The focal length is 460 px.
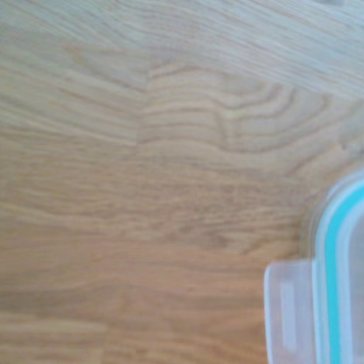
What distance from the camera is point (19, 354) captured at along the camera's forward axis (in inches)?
9.64

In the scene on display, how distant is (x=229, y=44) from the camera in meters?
0.256

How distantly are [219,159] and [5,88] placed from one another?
117 millimetres

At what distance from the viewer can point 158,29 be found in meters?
0.251

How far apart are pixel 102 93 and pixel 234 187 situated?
0.087 metres

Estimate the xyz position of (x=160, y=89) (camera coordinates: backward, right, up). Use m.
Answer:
(-0.252, -0.011, 0.050)

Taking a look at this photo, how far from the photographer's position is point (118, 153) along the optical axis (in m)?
0.250

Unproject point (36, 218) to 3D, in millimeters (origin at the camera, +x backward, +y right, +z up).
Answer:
(-245, -76, -19)

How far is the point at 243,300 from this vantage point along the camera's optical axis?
258 mm

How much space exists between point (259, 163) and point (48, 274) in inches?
5.05

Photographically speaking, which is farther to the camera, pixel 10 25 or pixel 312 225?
pixel 312 225

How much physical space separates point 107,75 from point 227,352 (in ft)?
0.535

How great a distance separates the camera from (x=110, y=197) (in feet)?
0.819

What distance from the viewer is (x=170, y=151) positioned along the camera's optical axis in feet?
0.830

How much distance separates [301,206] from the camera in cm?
26.2

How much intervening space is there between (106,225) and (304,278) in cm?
11.4

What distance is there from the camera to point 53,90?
0.245m

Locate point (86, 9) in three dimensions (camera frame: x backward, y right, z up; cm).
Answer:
(-24.5, -4.9, 8.9)

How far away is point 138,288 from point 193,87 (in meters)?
0.113
